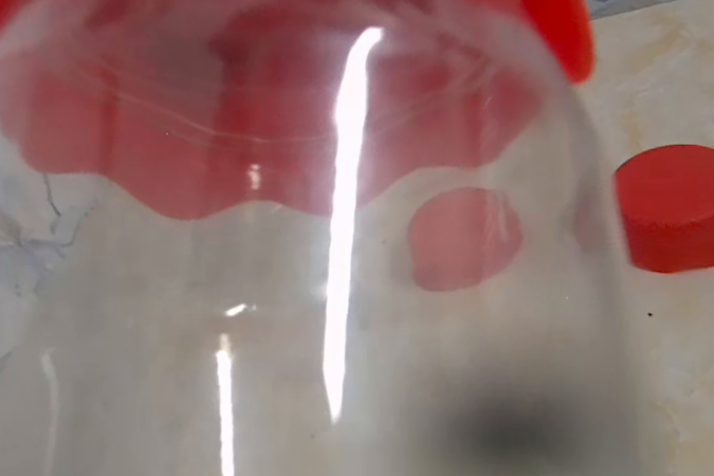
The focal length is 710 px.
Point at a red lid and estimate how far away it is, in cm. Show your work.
Pixel: (689, 220)
Edges: (670, 146), (698, 268)
Span in the image = √((698 - 670)² + (268 - 146)²) = 125 px
Real span ≈ 6.9 cm
Depth = focal length × real span / span in the image = 710 × 6.9 / 125 = 39.2 cm
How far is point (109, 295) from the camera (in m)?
0.06
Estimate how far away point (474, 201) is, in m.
0.07
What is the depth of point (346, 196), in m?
0.06
